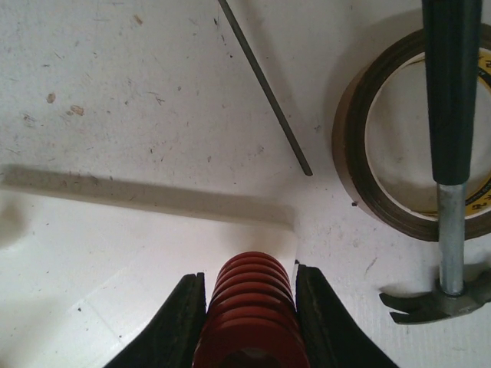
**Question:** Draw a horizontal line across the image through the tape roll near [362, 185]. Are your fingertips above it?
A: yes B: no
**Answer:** B: no

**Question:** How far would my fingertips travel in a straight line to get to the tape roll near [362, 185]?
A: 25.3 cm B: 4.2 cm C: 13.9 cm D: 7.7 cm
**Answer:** D: 7.7 cm

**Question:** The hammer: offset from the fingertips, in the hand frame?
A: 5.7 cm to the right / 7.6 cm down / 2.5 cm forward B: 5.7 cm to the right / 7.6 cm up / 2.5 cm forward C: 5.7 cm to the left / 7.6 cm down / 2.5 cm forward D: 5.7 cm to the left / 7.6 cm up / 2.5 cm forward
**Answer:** B: 5.7 cm to the right / 7.6 cm up / 2.5 cm forward

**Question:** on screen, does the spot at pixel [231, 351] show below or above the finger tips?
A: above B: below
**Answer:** B: below

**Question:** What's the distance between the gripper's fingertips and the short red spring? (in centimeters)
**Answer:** 2.0 cm

